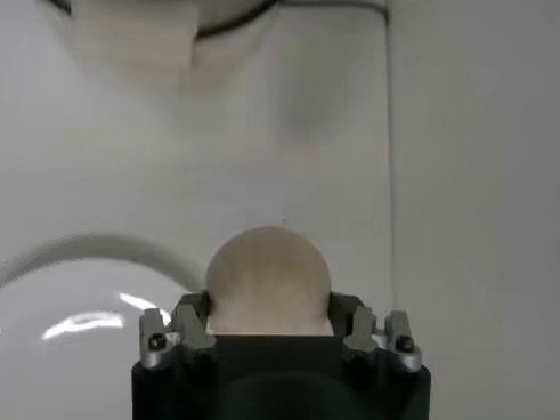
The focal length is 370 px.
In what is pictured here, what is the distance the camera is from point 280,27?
18.61 inches

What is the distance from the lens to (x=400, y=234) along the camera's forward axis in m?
0.504

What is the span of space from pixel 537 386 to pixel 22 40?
2.005ft

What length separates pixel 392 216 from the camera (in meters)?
0.504

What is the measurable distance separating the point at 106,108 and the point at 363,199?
1.094 ft

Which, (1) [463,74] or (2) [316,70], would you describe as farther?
(2) [316,70]

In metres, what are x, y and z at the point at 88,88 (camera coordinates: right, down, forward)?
(-0.221, -0.140, 0.413)

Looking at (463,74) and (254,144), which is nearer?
(463,74)

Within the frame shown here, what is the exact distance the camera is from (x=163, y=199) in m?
0.431

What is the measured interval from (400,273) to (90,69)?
45.8 cm

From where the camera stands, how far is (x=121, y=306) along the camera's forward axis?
410 millimetres

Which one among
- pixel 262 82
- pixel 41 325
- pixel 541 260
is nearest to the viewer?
pixel 541 260

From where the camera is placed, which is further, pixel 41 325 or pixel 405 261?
pixel 405 261

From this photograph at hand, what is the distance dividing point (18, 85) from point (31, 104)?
0.025m

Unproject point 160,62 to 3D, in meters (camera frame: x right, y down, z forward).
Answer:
(-0.102, -0.125, 0.309)

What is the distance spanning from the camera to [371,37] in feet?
1.655

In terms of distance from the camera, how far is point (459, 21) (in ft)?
1.331

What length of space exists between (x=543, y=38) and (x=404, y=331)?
292mm

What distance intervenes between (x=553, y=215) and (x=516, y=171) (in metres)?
0.050

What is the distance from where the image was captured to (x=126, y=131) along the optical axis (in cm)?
42.2

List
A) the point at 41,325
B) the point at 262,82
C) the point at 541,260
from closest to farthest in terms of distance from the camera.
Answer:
the point at 541,260, the point at 41,325, the point at 262,82

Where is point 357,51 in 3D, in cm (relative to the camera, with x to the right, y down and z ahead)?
(10.0, -20.7, 49.9)

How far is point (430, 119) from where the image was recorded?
17.77 inches
